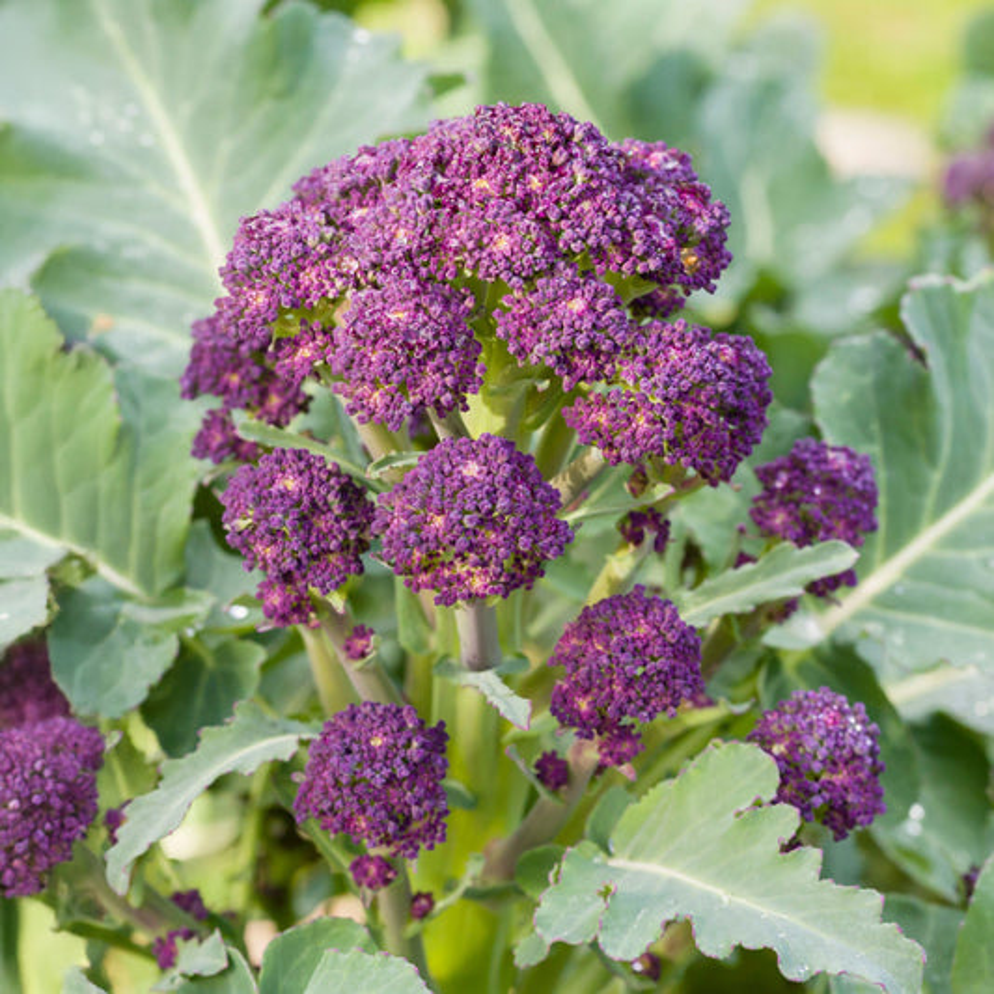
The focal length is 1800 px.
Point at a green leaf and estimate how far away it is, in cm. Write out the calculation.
Pixel: (722, 881)
Opposite edges: (569, 851), (920, 952)
Span in pixels = sqrt((920 - 569)^2 + (952 - 851)^2) = 365 px
Actual span: about 7.7 cm
Distance from the camera = focal length * actual span / span in pixels = 1800 * 7.7 / 365 = 38.0 cm
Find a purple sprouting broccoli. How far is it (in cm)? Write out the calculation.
Pixel: (452, 269)
Opposite edges: (194, 347), (709, 191)
Span in pixels = sqrt((709 - 194)^2 + (347 - 191)^2) = 538 px
Actual span: about 11.3 cm
Distance from the camera = focal length * actual span / span in pixels = 1800 * 11.3 / 538 = 37.8 cm
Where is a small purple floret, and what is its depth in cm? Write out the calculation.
Pixel: (681, 401)
Opposite edges: (569, 424), (767, 385)
Span in pixels = sqrt((767 - 569)^2 + (424 - 385)^2) = 202 px
Actual span: about 4.1 cm
Distance from the camera = focal length * actual span / span in pixels = 1800 * 4.1 / 202 = 36.5 cm
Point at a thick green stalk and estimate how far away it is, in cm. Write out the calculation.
Pixel: (543, 815)
Opposite edges: (491, 879), (595, 746)
Span in pixels = sqrt((595 - 491)^2 + (879 - 746)^2) = 169 px
Actual span: about 4.1 cm
Distance from the camera = focal length * actual span / span in pixels = 1800 * 4.1 / 169 = 43.7 cm
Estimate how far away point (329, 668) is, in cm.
44.1
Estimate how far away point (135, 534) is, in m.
0.49
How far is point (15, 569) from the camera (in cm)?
45.8
